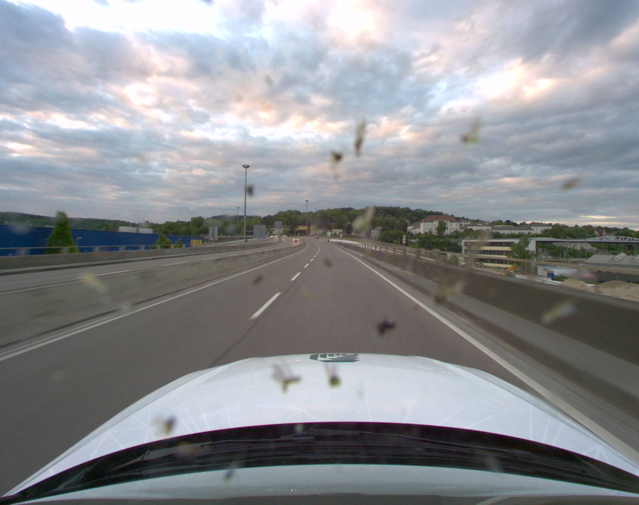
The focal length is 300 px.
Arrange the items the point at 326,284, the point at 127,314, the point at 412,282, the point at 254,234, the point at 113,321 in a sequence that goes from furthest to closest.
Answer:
the point at 254,234
the point at 326,284
the point at 412,282
the point at 127,314
the point at 113,321

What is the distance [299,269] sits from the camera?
16.3 m

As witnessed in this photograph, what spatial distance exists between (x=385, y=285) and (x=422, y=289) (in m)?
1.76

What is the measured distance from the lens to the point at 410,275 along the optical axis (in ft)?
37.5

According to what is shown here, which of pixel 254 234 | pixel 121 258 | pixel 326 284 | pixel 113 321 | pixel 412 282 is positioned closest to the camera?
pixel 113 321

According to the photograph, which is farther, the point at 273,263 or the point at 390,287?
the point at 273,263

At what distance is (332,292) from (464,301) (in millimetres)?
3729

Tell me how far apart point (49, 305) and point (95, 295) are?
114 centimetres

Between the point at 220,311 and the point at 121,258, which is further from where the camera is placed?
the point at 121,258

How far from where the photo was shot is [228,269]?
625 inches

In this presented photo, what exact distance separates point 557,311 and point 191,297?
8.30 m

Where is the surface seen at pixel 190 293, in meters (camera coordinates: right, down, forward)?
(-3.82, 1.21, 9.18)

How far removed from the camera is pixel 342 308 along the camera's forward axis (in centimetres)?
683

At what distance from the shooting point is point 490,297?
6.13 meters

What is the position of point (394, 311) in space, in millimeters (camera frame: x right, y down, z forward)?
(1636, 1251, 6478)

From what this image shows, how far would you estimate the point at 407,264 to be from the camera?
43.4ft

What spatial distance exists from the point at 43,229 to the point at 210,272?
6446 centimetres

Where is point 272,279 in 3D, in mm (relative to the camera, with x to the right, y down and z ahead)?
(-1897, 1085, 12509)

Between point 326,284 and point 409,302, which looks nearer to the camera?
point 409,302

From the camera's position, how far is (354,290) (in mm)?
9281

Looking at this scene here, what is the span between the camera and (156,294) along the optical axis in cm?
880

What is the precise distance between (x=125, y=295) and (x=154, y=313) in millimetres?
2229

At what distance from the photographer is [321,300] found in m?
7.84
